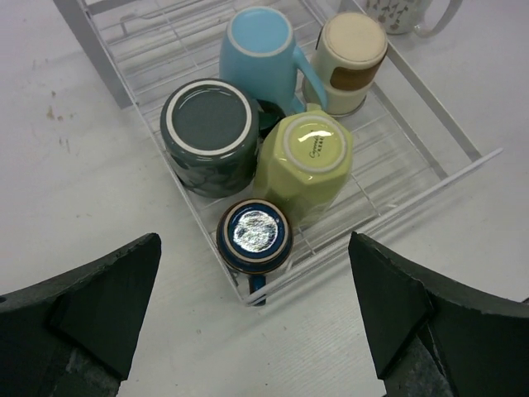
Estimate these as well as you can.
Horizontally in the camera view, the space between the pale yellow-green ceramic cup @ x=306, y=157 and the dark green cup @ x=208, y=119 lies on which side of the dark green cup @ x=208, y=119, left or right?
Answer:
Right.
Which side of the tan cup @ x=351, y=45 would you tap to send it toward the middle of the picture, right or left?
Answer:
Right.
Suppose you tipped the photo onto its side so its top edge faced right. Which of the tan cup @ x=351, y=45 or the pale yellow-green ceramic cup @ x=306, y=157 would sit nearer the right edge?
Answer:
The tan cup.
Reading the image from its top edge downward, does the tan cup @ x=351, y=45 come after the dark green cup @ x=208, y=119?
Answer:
No.
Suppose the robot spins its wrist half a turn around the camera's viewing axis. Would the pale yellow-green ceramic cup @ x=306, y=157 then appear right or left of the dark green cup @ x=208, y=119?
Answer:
Left.
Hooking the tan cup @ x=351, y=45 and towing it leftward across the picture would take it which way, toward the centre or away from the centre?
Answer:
Toward the centre.
